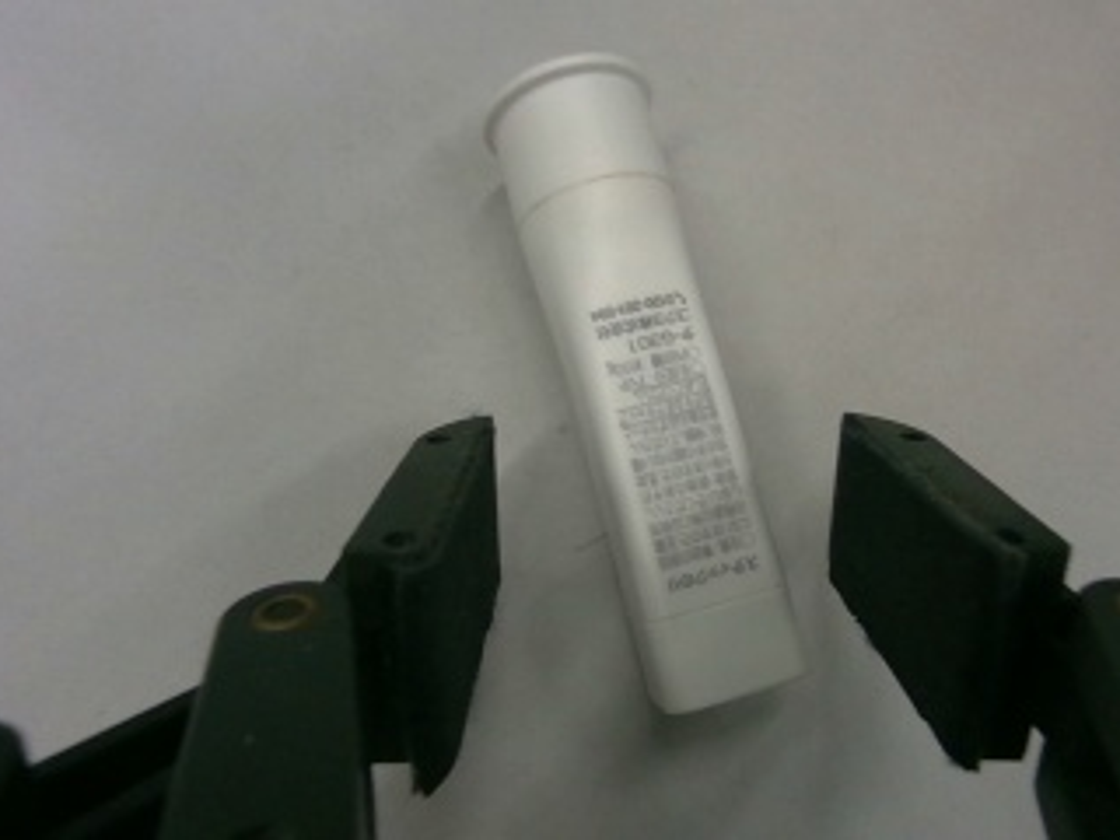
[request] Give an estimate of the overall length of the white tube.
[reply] 3.5 inches
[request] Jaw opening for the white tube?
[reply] 0.8 inches
